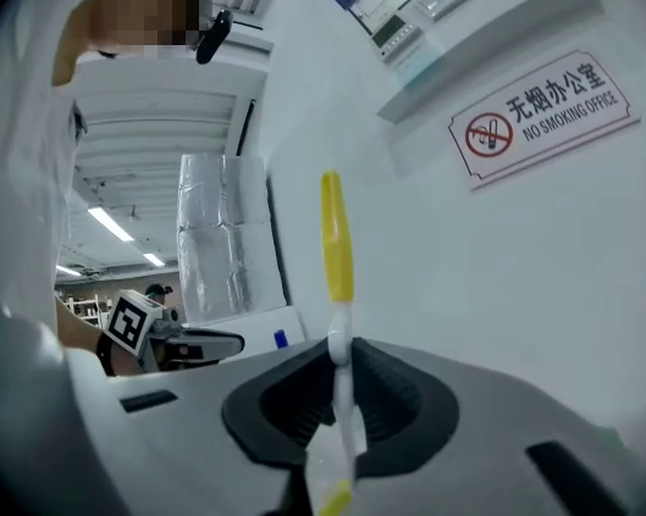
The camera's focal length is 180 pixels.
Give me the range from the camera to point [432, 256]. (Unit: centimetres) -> 25.5 cm
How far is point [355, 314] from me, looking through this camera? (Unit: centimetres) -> 41.9 cm
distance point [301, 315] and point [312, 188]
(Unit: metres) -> 0.437 m
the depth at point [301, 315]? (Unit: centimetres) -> 66.0 cm
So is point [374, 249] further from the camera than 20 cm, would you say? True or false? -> True
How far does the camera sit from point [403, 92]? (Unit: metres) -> 0.208 m
